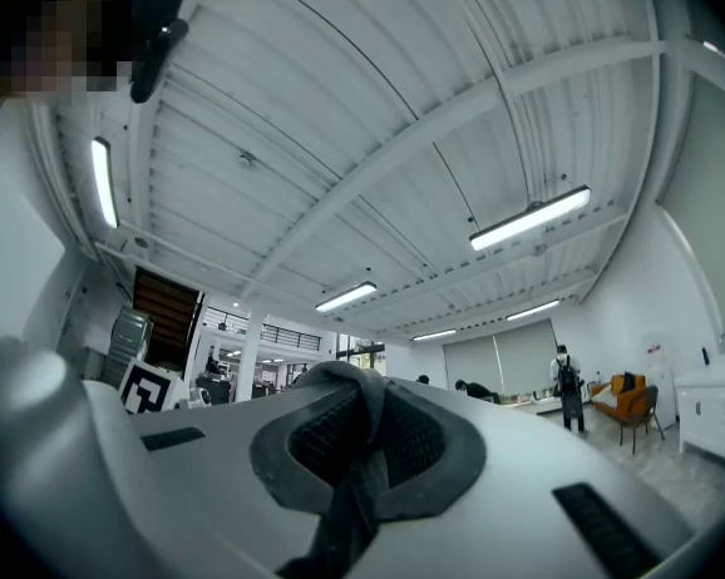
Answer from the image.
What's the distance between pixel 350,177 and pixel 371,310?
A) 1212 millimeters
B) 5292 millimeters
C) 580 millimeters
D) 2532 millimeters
D)
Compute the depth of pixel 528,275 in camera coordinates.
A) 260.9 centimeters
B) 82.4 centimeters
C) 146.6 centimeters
A)
